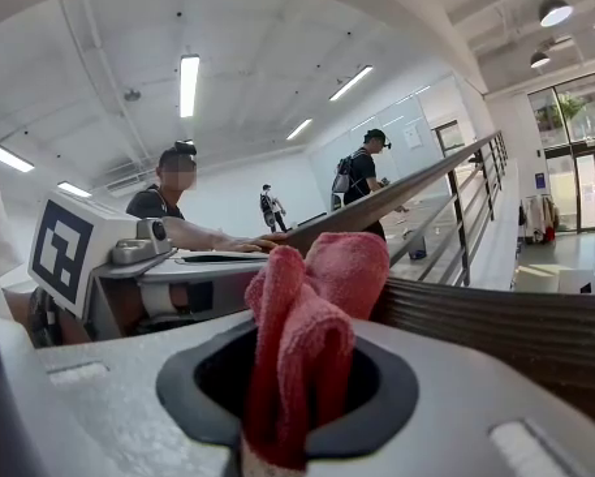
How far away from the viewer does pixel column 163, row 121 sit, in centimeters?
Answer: 310.1 centimeters.
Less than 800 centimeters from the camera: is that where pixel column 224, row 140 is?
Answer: Yes.
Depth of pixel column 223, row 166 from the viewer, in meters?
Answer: 4.877 meters.
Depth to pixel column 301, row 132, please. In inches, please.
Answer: 220.3 inches.
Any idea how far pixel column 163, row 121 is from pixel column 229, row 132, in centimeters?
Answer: 198.1 centimeters.
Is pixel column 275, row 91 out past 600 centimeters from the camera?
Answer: No.
